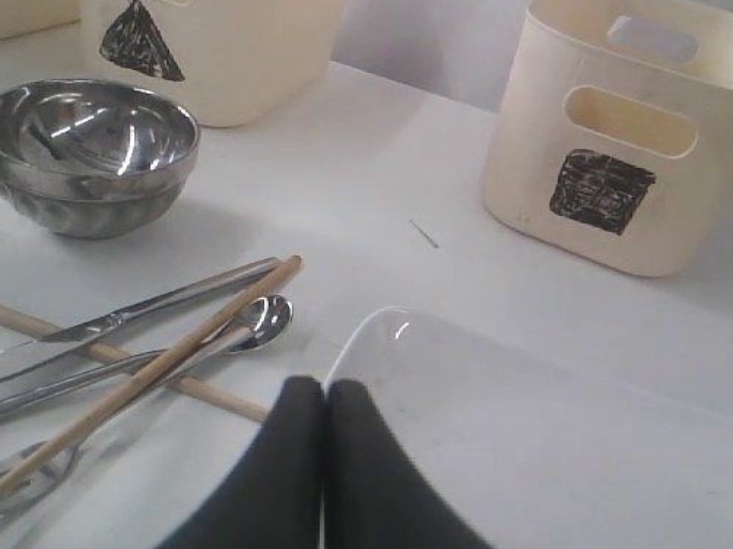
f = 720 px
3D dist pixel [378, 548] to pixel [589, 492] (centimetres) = 30.1
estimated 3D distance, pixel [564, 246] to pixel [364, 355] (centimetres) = 19.7
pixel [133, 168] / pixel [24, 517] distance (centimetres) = 22.3
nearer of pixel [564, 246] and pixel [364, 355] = pixel [364, 355]
